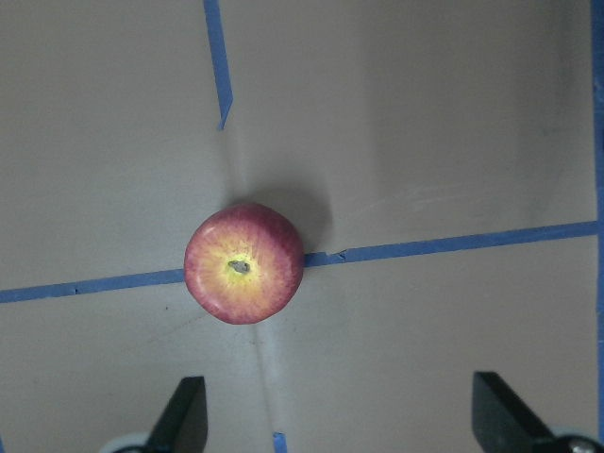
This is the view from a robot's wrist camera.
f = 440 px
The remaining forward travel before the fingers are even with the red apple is 0.099 m.
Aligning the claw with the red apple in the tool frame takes 0.047 m left and 0.030 m up.
